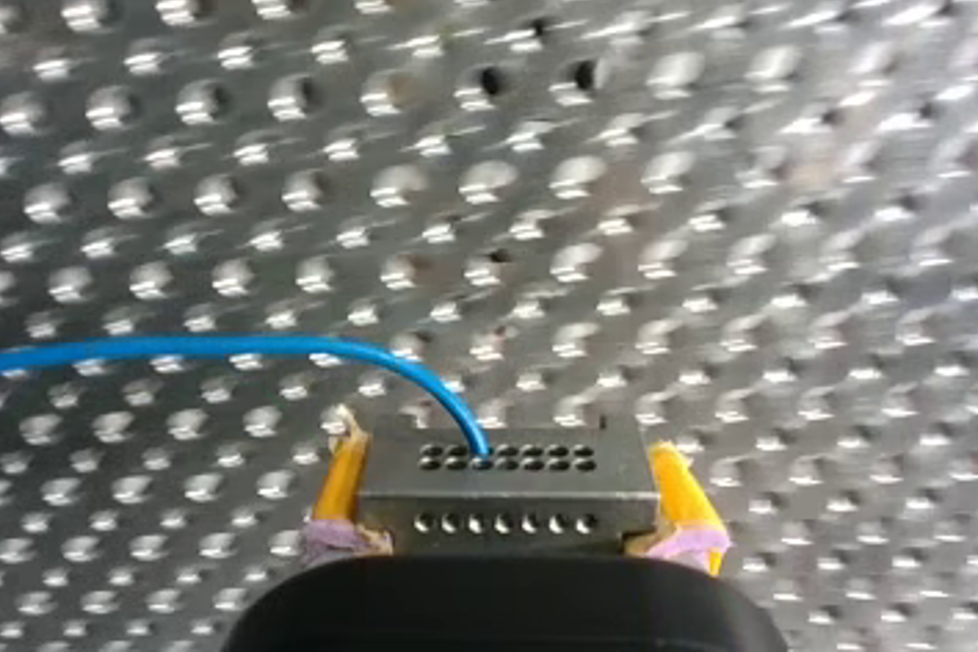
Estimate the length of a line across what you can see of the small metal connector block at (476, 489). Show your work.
Physical span ≈ 4.3 cm
Edges: (363, 488), (656, 491)
Apparent span = √((656 − 363)² + (491 − 488)²) = 293 px
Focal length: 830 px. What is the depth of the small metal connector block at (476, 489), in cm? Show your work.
Depth = focal length × physical span / apparent span = 830 × 4.3 / 293 = 12.2 cm
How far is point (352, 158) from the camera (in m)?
0.184
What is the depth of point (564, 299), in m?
0.197
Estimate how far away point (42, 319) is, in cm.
20.7
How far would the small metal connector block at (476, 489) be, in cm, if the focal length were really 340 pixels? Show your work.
Depth = focal length × physical span / apparent span = 340 × 4.3 / 293 = 5.0 cm
